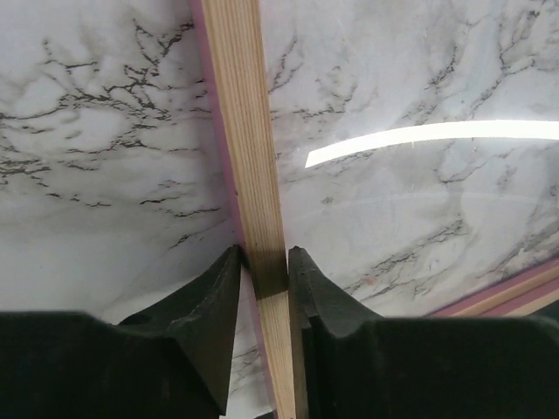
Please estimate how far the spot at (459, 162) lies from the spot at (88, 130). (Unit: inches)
6.9 inches
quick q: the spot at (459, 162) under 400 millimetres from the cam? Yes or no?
yes
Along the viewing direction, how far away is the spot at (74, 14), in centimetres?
9.3 centimetres
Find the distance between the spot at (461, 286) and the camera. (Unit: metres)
0.247 metres
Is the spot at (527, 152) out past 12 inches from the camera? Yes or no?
no
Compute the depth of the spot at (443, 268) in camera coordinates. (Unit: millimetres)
226 millimetres
